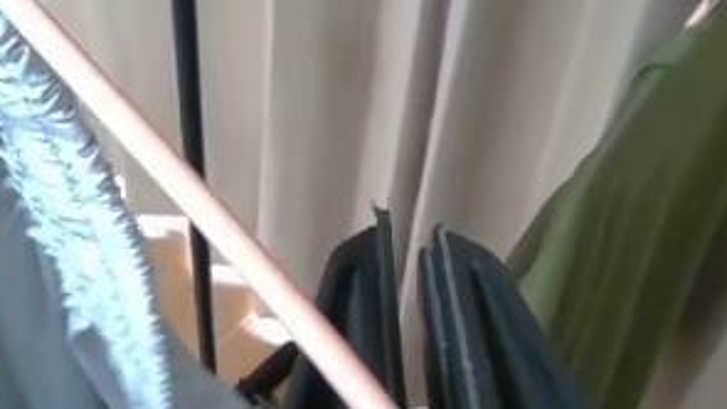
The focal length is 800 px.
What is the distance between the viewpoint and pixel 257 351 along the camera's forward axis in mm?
1312

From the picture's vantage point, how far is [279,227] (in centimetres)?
124.5

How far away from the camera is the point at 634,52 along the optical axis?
0.770 meters

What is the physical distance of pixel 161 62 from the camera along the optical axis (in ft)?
3.920
